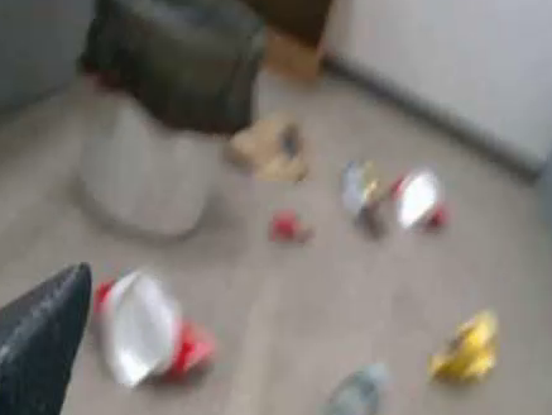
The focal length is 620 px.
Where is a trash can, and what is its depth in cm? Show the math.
Position in the image: (172, 55)
Endpoints: (100, 84), (252, 116)
Size in pixels = sqrt((252 - 100)^2 + (116 - 84)^2) = 155 px
Real size: about 22.3 cm
Depth = focal length * real size / size in pixels = 620 * 22.3 / 155 = 89.2 cm
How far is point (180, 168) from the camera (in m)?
0.914
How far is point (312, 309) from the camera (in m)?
0.997
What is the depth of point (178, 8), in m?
1.015
